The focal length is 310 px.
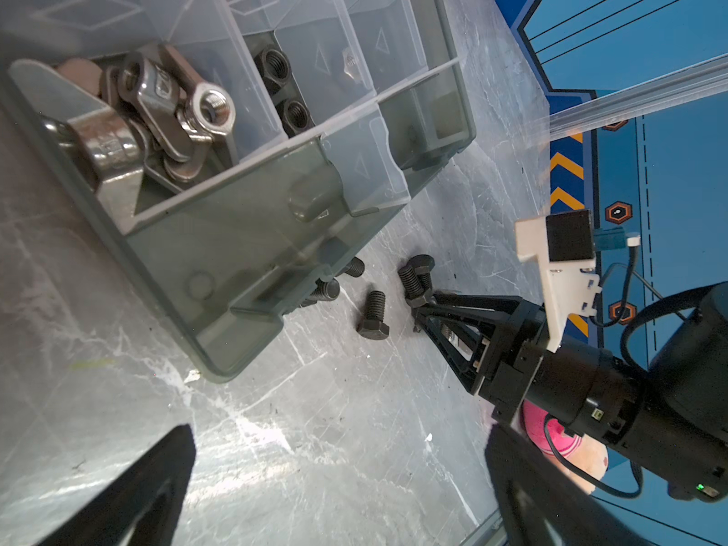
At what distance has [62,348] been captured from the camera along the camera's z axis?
11.7 cm

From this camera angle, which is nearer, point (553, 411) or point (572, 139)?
point (553, 411)

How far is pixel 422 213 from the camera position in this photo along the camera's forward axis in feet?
1.05

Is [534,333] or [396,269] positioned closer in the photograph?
[534,333]

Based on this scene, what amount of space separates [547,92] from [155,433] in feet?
2.82

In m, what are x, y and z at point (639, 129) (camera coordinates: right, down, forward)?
(0.575, -0.282, 0.681)

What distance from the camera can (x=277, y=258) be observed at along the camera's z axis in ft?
0.62

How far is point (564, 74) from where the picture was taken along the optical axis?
2.093ft

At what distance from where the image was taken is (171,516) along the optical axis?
0.08 m

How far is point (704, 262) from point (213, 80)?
32.80 inches

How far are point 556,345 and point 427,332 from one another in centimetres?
10.1

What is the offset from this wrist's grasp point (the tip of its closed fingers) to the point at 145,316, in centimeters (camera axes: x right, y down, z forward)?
(-9.6, -3.0, 4.4)

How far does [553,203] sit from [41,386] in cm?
88.9

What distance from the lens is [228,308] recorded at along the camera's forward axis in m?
0.17

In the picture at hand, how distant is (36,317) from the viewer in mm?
111

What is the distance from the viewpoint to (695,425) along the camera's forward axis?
0.623 feet

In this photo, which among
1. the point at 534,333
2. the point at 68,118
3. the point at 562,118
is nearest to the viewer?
the point at 68,118

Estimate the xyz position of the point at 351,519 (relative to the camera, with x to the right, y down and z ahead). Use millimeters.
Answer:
(-11, 175, 236)

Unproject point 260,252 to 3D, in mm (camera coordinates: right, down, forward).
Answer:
(-63, -12, 181)

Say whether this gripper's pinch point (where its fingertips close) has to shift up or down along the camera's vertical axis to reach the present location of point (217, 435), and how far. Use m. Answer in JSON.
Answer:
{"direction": "down", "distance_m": 0.034}

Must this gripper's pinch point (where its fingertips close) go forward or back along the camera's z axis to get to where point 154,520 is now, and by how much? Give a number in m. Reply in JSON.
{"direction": "back", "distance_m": 0.018}

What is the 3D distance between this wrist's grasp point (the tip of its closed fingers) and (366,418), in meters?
0.17

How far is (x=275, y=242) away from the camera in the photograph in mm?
188

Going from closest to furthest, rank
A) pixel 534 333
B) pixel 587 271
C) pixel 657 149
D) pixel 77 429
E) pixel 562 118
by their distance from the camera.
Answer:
pixel 77 429 < pixel 587 271 < pixel 534 333 < pixel 657 149 < pixel 562 118

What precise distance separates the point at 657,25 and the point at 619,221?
0.32 meters

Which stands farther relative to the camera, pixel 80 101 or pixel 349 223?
pixel 349 223

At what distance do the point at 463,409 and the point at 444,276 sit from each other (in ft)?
0.50
